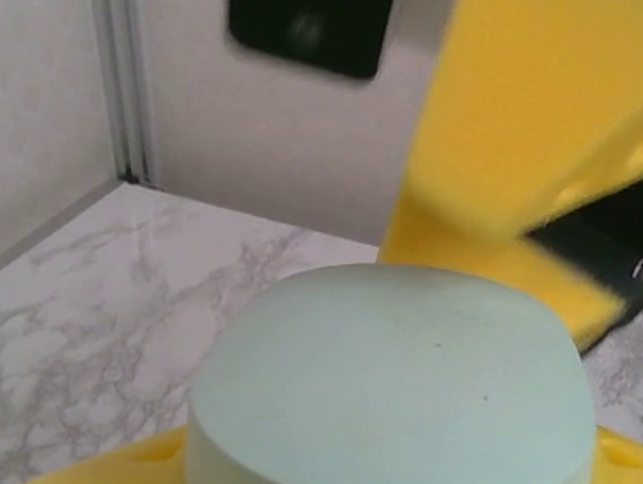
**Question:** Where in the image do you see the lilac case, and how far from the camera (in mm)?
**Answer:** Not in the image.

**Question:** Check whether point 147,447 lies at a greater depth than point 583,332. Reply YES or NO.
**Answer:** NO.

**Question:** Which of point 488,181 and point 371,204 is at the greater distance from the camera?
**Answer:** Point 371,204.

